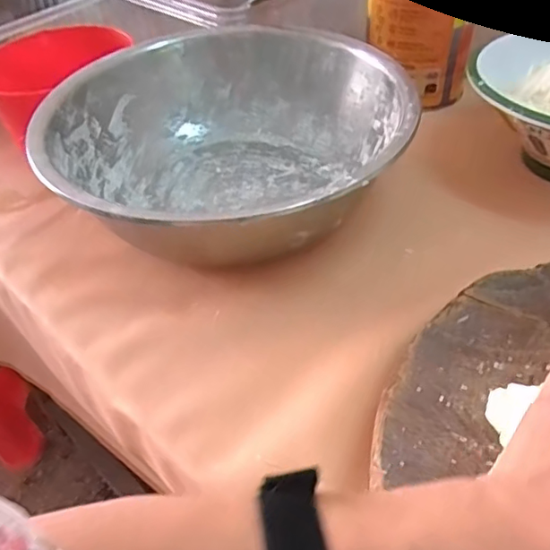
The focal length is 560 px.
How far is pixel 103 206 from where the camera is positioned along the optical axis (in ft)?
1.340

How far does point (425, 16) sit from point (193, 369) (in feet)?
1.533

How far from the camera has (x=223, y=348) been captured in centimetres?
43.4

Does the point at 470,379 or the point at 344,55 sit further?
the point at 344,55

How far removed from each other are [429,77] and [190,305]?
40.3 centimetres

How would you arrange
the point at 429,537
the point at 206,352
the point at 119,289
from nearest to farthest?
the point at 429,537, the point at 206,352, the point at 119,289

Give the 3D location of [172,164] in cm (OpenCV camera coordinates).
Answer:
(-11.5, -12.4, 62.3)

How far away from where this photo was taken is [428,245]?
0.503 m

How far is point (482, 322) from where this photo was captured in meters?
0.385

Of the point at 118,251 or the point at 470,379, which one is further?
the point at 118,251

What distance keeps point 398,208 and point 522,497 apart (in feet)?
1.215

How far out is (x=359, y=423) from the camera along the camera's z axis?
37.6cm

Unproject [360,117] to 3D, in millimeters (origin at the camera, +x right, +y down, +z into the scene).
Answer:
(89, -164, 581)

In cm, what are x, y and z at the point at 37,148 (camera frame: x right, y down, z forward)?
(-20.0, -10.6, 46.6)

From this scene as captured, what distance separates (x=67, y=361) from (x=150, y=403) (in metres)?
0.092

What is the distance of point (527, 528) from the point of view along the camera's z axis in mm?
189

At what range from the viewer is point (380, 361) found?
1.361 feet

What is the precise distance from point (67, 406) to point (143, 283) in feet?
1.200

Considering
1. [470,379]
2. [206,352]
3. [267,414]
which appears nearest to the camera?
[470,379]

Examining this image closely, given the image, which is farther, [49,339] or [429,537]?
[49,339]

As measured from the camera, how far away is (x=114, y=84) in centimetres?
59.1

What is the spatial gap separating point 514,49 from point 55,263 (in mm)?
491

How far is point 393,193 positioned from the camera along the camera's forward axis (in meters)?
0.557
